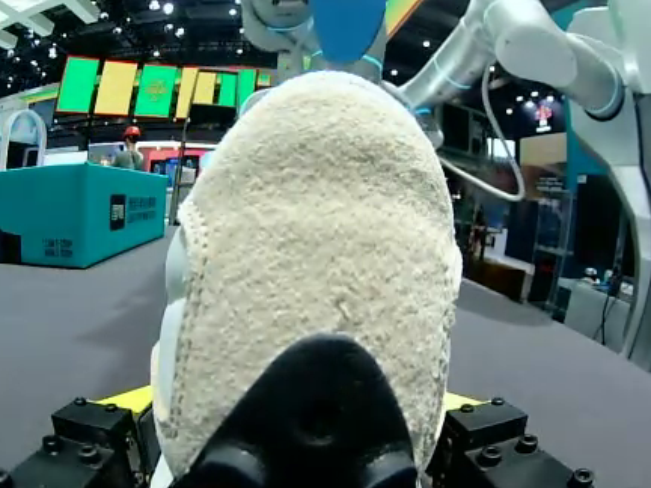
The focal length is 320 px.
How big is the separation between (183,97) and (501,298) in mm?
6551

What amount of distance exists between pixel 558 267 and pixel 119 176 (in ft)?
7.482

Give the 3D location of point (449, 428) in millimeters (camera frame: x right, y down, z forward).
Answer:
(33, 47, 68)

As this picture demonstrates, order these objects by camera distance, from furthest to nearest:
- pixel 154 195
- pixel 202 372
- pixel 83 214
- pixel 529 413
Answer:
pixel 154 195 > pixel 83 214 > pixel 529 413 > pixel 202 372

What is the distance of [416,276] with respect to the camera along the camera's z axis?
6.3cm

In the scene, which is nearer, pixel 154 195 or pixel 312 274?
pixel 312 274

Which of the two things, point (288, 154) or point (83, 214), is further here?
point (83, 214)

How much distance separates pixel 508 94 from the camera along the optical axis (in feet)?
14.230

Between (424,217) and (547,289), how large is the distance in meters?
2.681

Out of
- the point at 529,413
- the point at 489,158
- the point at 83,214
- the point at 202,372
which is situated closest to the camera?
the point at 202,372

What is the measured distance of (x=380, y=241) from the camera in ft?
0.206

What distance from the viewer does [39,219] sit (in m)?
0.300

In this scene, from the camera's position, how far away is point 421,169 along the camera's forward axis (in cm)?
7.0

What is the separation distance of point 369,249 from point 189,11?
6.499m

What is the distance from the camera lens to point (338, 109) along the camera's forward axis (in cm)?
7.0

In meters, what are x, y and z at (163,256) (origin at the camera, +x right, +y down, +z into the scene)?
(-0.257, 0.017, 0.462)

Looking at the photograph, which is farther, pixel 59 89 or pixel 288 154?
pixel 59 89

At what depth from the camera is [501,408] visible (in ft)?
0.231

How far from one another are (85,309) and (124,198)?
28.8 cm

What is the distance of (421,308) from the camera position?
2.41 inches

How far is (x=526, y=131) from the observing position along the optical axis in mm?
3975

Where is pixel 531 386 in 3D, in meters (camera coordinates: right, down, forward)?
(0.147, 0.095, 0.173)
